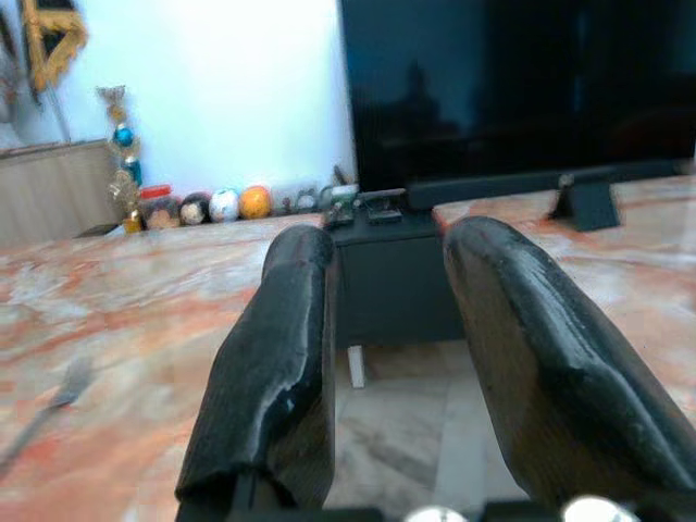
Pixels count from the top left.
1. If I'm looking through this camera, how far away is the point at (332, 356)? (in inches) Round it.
Maybe 3 in.
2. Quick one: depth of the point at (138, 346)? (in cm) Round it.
Depth: 45 cm.
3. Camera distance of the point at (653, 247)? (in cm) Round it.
It's 52 cm away.
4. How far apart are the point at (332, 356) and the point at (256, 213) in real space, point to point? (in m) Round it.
Somewhere around 1.48 m.
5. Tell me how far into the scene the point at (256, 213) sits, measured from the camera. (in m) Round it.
1.50 m, roughly.
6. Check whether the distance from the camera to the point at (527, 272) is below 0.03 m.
No.
